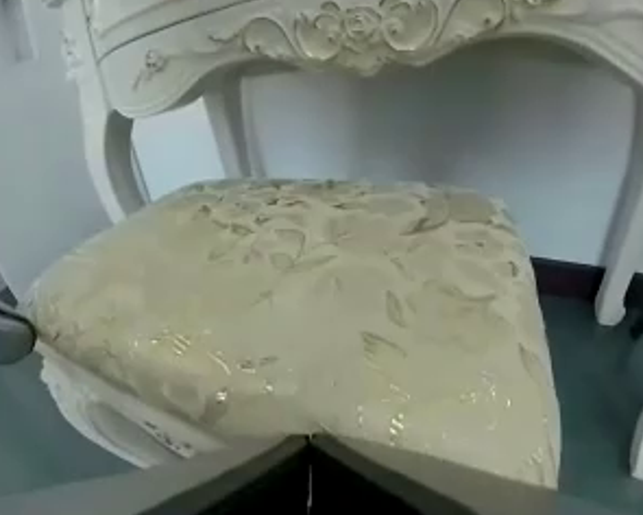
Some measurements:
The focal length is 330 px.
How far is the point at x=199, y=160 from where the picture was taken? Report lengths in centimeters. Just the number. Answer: 99.4
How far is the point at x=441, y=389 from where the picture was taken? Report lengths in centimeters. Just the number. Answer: 11.3
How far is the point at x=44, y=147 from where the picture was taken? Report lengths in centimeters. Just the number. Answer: 78.8
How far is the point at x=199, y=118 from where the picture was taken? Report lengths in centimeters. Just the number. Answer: 90.6
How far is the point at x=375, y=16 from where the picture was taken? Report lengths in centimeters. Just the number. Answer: 25.4
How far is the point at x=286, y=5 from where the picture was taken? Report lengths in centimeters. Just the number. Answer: 27.8
